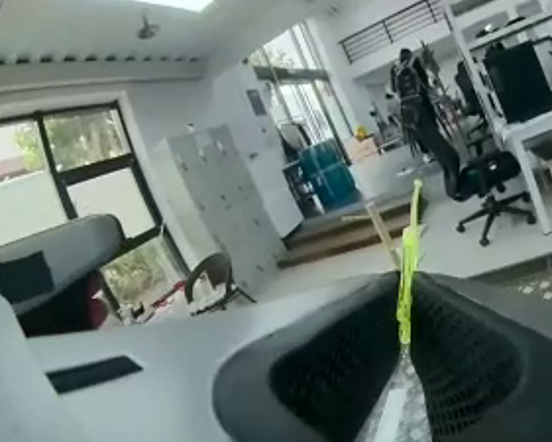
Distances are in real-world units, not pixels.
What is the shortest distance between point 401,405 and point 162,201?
329.7cm

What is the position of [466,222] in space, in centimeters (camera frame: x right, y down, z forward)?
(143.1, 8.8, 200.7)

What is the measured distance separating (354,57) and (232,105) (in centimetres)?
334.4

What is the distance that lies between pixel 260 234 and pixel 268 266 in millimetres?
358

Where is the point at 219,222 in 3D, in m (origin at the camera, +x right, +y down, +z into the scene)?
(-0.573, 0.026, 3.267)

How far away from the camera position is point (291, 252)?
3683 mm

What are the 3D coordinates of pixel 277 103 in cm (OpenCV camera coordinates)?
(-5.7, -199.9, 506.2)

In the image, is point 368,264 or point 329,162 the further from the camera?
point 329,162

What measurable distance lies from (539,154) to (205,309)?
276.6cm

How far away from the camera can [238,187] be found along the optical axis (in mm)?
3516

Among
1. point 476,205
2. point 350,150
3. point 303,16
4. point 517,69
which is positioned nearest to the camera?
point 517,69

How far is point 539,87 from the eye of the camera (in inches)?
43.32

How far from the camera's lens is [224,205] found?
3349 mm

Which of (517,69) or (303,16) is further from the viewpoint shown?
(303,16)

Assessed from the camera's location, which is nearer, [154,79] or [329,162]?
[154,79]

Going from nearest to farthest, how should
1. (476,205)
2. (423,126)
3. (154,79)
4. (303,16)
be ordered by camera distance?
(423,126)
(476,205)
(303,16)
(154,79)

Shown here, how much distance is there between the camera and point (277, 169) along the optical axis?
4035mm

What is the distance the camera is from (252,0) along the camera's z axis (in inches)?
106.97

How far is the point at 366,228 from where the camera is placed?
3060mm

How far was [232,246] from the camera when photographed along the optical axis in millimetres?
3333

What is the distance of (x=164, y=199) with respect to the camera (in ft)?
11.293

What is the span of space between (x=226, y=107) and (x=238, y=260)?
214.5cm

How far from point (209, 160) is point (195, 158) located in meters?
0.165
